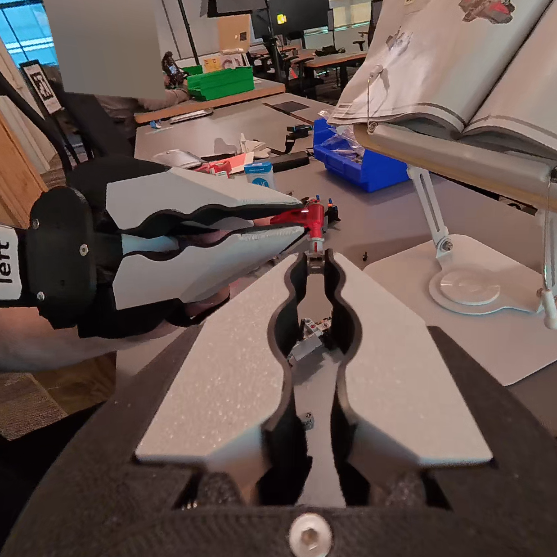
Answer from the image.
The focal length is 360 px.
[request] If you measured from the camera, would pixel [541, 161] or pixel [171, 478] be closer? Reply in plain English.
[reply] Pixel [171, 478] is nearer the lens.
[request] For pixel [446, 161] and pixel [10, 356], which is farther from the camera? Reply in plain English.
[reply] I think pixel [10, 356].
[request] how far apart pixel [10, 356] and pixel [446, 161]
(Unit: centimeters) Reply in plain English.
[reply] That's roughly 39.0 cm.
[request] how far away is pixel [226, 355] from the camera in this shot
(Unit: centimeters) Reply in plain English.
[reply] Looks like 8.5 cm.
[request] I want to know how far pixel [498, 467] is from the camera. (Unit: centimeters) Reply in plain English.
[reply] It's about 5.8 cm away.
